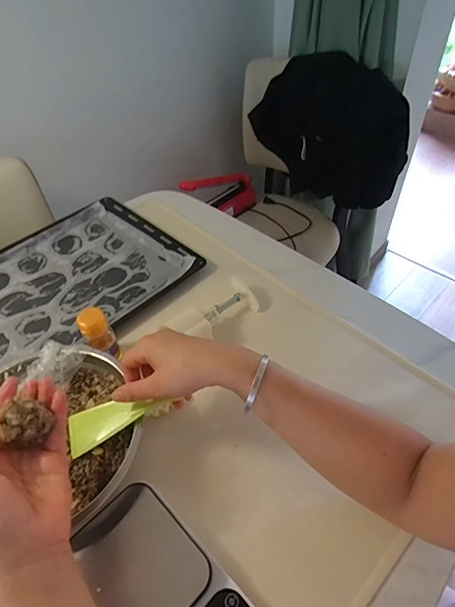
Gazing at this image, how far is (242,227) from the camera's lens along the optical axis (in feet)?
2.399

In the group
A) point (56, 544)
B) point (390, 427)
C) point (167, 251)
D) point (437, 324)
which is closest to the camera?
point (56, 544)

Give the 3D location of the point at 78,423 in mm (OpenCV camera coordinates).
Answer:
(-163, 130, 429)

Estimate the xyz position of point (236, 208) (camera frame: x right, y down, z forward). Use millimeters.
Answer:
(29, -311, 1294)

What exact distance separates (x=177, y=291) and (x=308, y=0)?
106.0cm

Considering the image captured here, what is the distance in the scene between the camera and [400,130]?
39.11 inches

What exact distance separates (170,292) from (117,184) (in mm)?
725

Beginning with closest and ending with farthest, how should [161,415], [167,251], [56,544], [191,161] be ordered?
[56,544]
[161,415]
[167,251]
[191,161]

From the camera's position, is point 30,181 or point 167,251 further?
point 30,181

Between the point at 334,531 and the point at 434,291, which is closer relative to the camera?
the point at 334,531

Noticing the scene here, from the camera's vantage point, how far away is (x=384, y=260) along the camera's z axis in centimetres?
151.7

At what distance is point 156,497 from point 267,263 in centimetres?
40.0

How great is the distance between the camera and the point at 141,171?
1192 mm

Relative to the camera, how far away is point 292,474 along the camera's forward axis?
436mm

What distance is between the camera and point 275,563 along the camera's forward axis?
0.386 m

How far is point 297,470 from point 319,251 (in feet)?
2.824

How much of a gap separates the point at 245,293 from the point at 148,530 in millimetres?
330

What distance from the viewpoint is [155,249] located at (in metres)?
0.700

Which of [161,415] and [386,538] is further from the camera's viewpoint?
[161,415]

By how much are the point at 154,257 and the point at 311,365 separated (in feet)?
1.101

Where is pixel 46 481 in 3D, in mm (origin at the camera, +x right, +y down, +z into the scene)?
(-149, 146, 324)

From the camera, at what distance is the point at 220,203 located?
1.284m

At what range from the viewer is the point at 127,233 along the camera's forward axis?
2.427 ft
